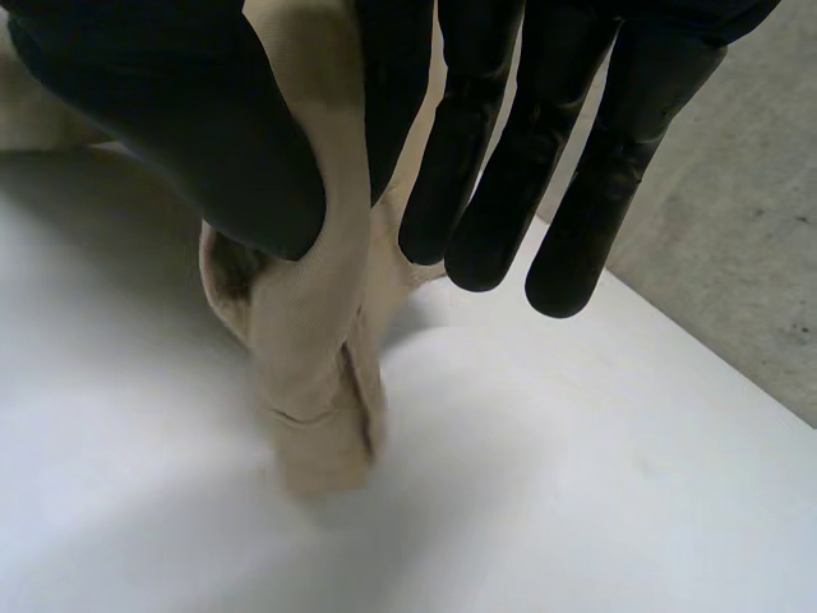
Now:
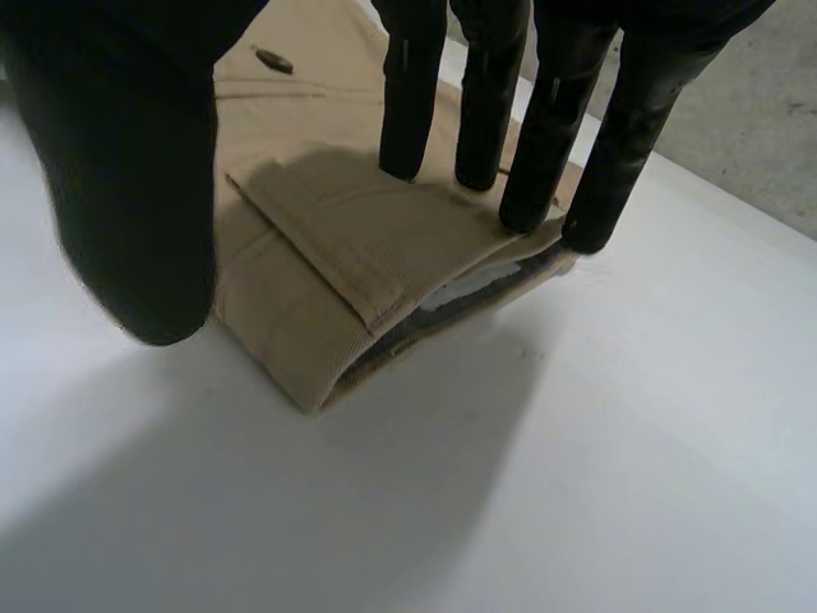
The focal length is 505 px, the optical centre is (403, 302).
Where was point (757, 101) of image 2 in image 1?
out of view
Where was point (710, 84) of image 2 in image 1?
out of view
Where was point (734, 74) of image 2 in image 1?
out of view
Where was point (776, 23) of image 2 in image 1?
out of view
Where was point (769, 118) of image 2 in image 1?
out of view
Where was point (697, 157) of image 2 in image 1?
out of view
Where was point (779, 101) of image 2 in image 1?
out of view
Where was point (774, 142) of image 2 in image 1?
out of view
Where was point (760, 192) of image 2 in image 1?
out of view
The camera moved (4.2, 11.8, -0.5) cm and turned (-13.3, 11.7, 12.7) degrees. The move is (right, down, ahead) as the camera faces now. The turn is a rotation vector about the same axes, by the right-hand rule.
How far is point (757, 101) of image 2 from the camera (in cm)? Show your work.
In image 1: out of view, so can't triangulate
Depth by eye ~ 54.9 cm
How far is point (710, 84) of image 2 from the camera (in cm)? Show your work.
In image 1: out of view, so can't triangulate
Depth by eye ~ 56.2 cm
